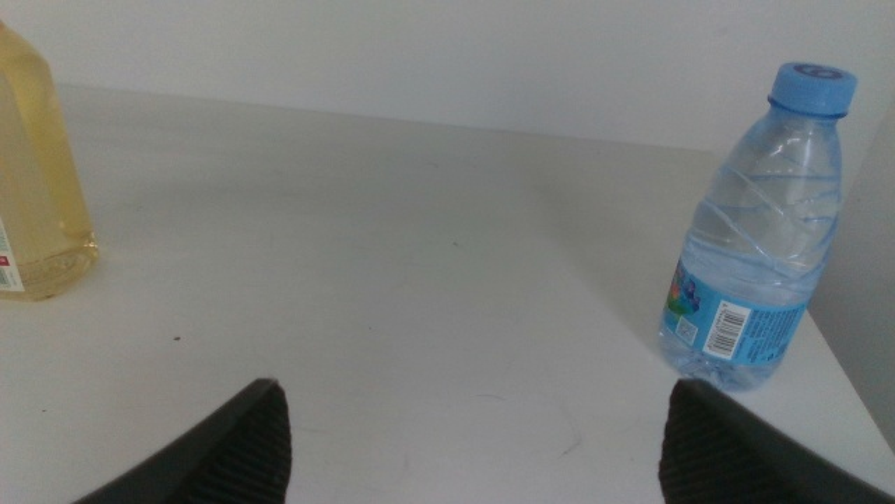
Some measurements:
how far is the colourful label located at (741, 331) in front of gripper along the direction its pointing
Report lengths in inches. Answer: ~7.1 in
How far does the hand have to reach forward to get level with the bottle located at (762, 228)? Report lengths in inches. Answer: ~7.0 in
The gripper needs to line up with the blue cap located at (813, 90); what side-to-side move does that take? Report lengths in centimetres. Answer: 14.5 cm right
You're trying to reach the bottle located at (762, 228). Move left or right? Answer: right
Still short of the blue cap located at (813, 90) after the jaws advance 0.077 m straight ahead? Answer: yes
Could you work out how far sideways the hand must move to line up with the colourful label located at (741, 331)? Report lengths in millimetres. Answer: 138 mm right
